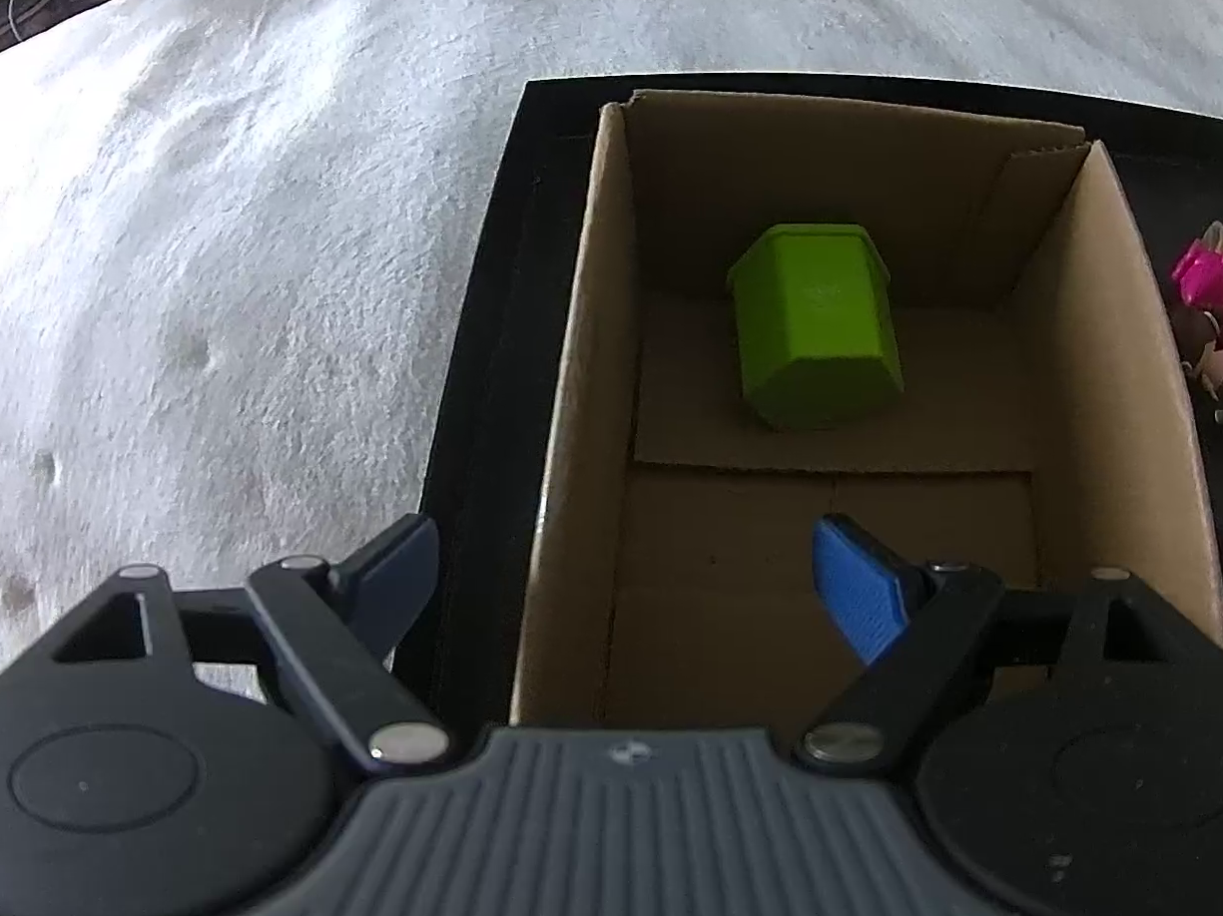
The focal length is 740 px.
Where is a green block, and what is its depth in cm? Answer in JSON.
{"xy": [816, 338], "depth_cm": 20.1}
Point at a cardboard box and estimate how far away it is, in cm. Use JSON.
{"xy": [1037, 447], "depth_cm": 21.5}
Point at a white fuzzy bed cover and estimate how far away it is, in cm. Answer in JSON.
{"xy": [156, 266], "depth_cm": 32.8}
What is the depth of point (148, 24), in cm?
53.3
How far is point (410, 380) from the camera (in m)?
0.269
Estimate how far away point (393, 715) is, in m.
0.063
